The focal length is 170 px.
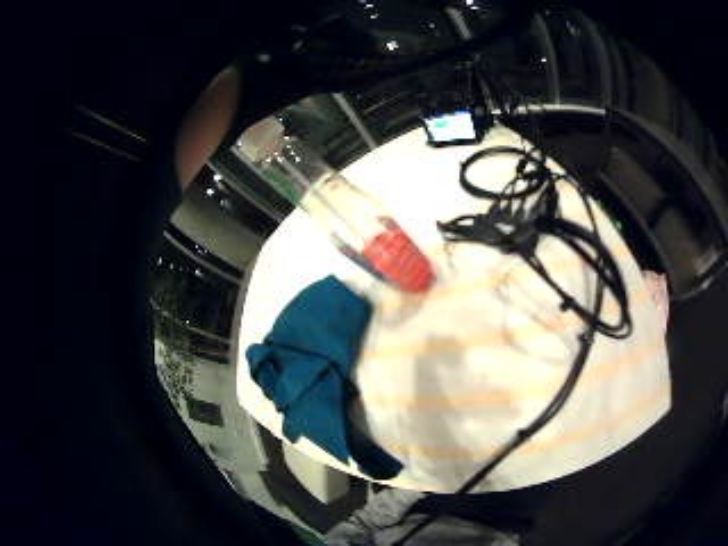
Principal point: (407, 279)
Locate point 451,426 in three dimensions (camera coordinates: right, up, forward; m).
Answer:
(0.046, -0.154, 0.140)

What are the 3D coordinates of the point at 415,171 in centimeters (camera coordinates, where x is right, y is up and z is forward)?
(1.9, 25.3, 36.4)

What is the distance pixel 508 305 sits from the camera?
170 millimetres

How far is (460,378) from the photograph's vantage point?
0.525ft

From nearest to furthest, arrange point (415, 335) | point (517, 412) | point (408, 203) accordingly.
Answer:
point (517, 412), point (415, 335), point (408, 203)

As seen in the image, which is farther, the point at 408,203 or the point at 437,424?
the point at 408,203

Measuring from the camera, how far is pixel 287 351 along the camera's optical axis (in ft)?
0.80

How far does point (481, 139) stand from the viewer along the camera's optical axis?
30.9 cm

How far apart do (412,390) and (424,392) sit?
0.56 inches

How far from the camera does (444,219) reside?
26.3 centimetres

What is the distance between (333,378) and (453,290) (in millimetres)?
209

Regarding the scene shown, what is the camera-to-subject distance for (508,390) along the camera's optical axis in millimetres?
133

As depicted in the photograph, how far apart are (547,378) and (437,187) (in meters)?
0.34

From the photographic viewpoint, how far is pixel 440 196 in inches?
11.40

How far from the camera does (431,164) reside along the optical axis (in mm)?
349

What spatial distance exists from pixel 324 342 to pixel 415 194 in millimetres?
313

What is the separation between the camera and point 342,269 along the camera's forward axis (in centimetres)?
32.9

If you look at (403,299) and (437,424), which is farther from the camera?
(403,299)

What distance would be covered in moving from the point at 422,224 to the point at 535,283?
194 mm

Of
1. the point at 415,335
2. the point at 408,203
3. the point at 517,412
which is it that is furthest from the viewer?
the point at 408,203

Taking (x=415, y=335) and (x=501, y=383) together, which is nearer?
(x=501, y=383)

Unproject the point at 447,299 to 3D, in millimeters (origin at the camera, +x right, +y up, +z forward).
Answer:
(49, -25, 209)
